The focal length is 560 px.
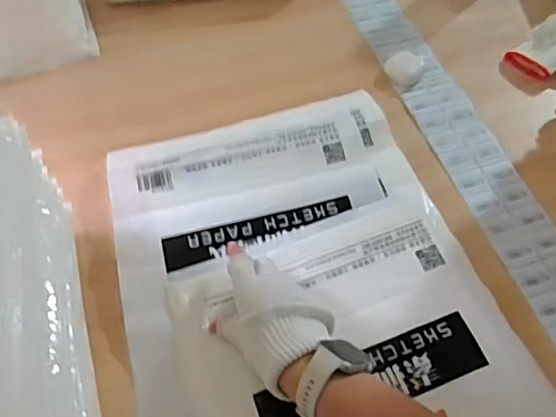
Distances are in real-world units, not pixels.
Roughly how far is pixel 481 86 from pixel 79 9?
0.56 metres

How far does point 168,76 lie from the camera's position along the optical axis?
944 millimetres

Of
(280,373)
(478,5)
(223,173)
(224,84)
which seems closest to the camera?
(280,373)

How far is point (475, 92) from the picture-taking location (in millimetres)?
747

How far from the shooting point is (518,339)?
547mm

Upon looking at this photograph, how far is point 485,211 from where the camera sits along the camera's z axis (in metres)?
0.64

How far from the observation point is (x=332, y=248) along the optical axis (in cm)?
59.0

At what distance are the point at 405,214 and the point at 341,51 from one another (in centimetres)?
38.6

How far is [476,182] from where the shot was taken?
0.66 metres

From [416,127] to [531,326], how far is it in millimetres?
266

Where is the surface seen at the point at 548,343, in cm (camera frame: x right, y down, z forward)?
(25.4, 12.3, 55.0)

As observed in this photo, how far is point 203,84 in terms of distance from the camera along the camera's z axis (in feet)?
3.14

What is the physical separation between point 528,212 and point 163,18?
630 millimetres

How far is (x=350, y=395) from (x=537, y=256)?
30.1 centimetres

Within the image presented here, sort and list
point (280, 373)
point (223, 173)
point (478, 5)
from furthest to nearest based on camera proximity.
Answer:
point (478, 5), point (223, 173), point (280, 373)

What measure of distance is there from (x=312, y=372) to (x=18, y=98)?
0.67 meters

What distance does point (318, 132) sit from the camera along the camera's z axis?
2.128 feet

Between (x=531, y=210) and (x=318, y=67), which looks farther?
(x=318, y=67)

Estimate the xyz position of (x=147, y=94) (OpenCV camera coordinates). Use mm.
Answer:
(-226, -198, 946)

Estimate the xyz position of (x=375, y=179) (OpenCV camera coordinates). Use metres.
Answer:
(0.109, -0.034, 0.632)

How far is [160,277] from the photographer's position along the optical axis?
57.4cm

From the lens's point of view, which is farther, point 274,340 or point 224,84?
point 224,84

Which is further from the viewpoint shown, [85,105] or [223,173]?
[85,105]
